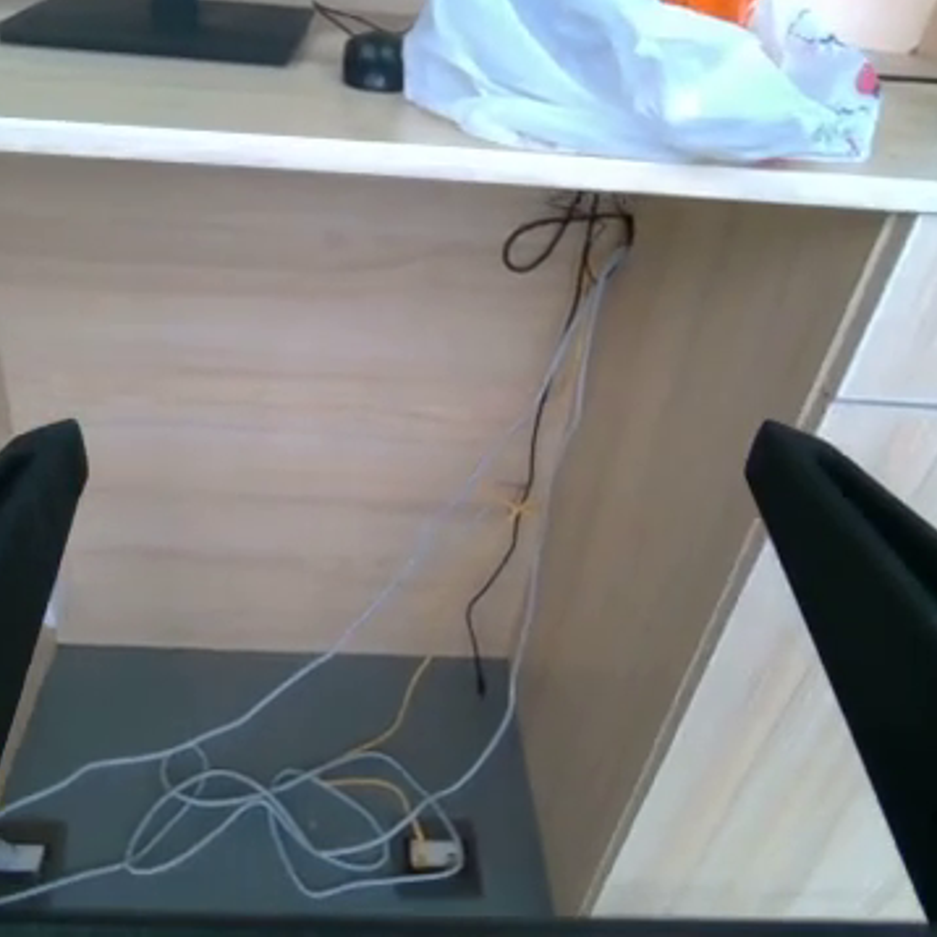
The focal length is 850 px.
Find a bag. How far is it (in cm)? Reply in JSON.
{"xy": [624, 71], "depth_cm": 40.4}
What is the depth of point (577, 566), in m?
1.03
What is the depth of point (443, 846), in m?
1.11
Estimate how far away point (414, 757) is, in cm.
119.5
